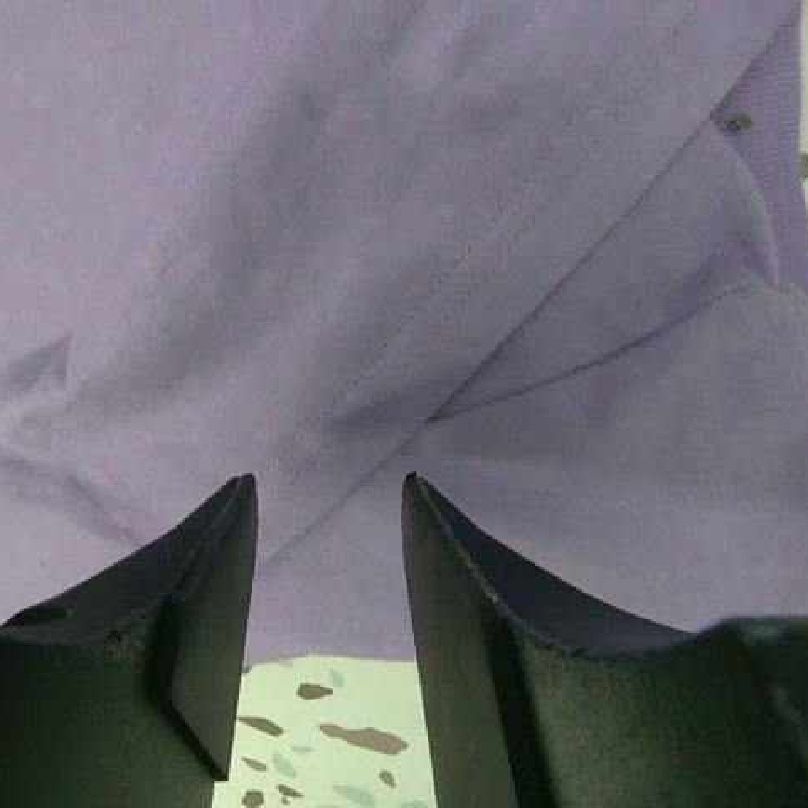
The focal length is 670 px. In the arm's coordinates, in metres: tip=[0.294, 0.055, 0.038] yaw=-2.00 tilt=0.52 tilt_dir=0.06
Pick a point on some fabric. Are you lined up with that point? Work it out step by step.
Fabric: at (472, 244)
Spot straight below the gripper: (358, 436)
Offset right in the picture: about 0.026 m
Offset up in the picture: about 0.051 m
Picture right, in the arm's axes = (cos(yaw), sin(yaw)) = (cos(-2.00), sin(-2.00)) = (-0.416, -0.909)
Picture up, in the arm's axes = (-sin(yaw), cos(yaw)) = (0.909, -0.416)
Move = offset right * picture right + offset up * picture up = 0.026 * (-0.416, -0.909) + 0.051 * (0.909, -0.416) = (0.036, -0.045) m
New position = tip + move = (0.294, 0.055) + (0.036, -0.045) = (0.330, 0.010) m
Distance to move = sqrt(0.036^2 + (-0.045)^2) = 0.058 m
Lined up (within 0.02 m)? 0.058 >= 0.02, so no
